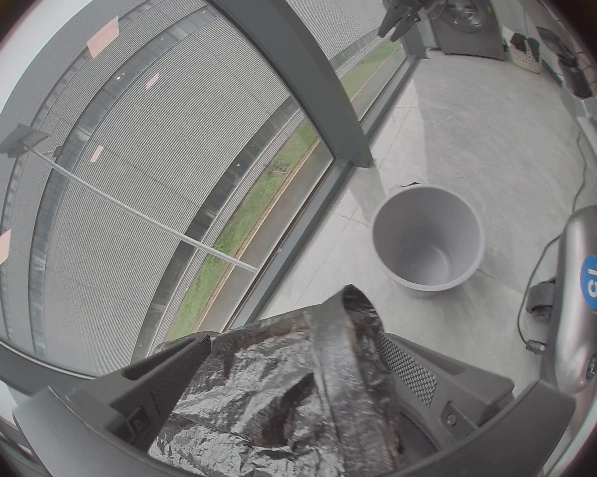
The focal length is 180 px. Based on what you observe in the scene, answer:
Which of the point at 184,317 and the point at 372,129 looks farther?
the point at 372,129

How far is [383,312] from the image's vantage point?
0.468 meters

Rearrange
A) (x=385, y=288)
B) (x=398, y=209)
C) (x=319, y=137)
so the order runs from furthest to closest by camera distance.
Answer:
(x=319, y=137), (x=385, y=288), (x=398, y=209)

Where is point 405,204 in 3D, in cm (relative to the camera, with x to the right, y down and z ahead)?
(24.9, -8.1, 37.2)

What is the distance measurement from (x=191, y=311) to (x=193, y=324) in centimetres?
7.1

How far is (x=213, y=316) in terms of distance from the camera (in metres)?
0.646

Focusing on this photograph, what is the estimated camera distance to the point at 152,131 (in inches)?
13.08

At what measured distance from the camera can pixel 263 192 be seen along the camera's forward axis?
0.625 metres

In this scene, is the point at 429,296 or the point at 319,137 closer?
the point at 429,296

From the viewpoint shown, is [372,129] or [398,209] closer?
[398,209]

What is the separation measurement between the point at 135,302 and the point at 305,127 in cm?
89.1

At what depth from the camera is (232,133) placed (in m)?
0.477

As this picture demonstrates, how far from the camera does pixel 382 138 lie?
76.2cm

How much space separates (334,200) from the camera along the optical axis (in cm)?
75.2

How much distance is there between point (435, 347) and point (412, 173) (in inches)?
23.82

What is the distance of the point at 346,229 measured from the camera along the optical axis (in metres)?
0.662

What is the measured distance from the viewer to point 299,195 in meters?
0.743

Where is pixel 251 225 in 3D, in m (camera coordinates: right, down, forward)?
(-0.175, -0.049, 0.637)

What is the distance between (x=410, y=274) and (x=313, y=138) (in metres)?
0.627

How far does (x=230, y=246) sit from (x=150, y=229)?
273 millimetres

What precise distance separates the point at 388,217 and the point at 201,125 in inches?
21.80

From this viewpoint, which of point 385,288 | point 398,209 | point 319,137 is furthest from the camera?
point 319,137

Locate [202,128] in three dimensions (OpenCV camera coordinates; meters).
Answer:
(-0.270, -0.320, 0.417)
